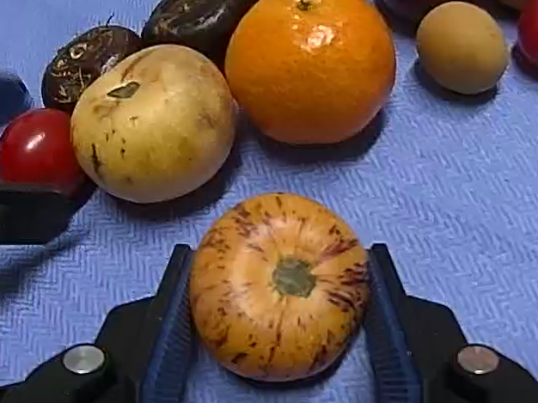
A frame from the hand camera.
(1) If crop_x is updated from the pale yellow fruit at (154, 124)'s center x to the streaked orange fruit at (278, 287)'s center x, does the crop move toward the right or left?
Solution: Right.
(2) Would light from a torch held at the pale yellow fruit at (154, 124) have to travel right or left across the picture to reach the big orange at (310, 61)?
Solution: Right.
